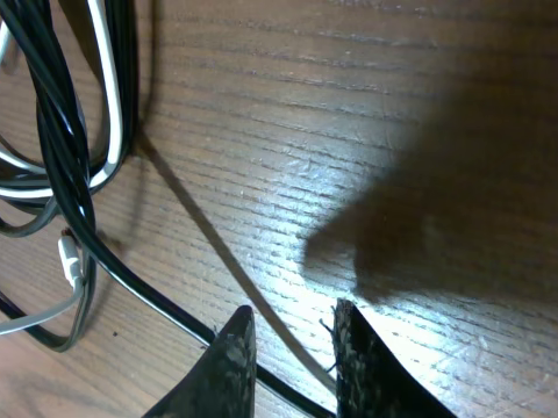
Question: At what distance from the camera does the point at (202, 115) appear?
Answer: The photo places the point at (202, 115) at a depth of 0.107 meters.

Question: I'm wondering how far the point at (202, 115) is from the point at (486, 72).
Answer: The estimated distance from the point at (202, 115) to the point at (486, 72) is 0.071 meters.

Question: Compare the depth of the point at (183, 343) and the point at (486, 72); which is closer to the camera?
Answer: Looking at the point at (183, 343) and the point at (486, 72), the camera sits closer to the point at (486, 72).

